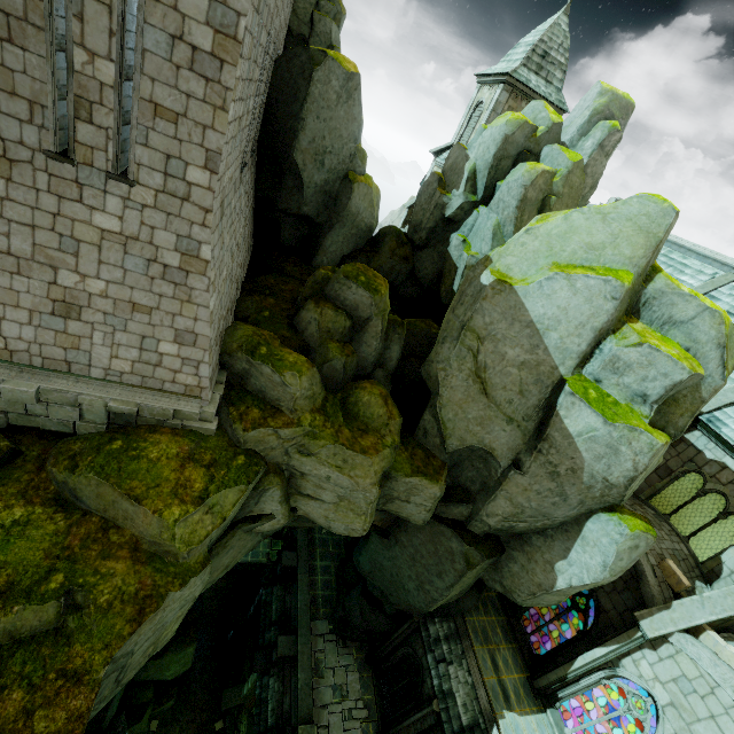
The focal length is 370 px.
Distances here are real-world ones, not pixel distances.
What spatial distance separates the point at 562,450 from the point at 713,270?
18167 millimetres

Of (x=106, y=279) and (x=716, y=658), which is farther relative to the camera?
(x=716, y=658)

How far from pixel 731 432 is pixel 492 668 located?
13.5m

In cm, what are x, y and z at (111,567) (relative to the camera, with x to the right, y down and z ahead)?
(-499, 392, 718)

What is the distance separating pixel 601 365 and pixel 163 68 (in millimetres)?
11848

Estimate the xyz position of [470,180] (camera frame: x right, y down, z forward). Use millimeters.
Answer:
(4940, -8871, 17469)

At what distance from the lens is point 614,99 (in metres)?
17.5

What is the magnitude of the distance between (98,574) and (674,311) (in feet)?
49.7

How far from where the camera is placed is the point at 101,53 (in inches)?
236

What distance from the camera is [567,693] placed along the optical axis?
47.5 ft

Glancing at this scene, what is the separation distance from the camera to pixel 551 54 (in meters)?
26.0

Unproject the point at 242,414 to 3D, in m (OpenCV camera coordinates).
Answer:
(-3.43, 1.31, 10.12)

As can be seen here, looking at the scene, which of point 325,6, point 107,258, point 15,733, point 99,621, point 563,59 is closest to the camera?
point 15,733

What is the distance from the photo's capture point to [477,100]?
29.2 meters

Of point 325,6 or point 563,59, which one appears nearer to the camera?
point 325,6

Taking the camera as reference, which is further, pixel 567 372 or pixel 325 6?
pixel 325 6

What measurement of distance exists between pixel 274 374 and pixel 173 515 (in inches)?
165

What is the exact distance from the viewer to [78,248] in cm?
744

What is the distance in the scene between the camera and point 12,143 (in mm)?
6488

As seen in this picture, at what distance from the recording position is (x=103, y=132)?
6609mm

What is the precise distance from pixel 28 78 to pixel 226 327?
22.5ft

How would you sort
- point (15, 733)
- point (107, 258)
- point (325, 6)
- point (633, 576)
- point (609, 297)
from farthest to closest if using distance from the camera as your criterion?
point (325, 6) > point (633, 576) > point (609, 297) > point (107, 258) > point (15, 733)

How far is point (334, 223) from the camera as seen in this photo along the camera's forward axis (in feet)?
58.1
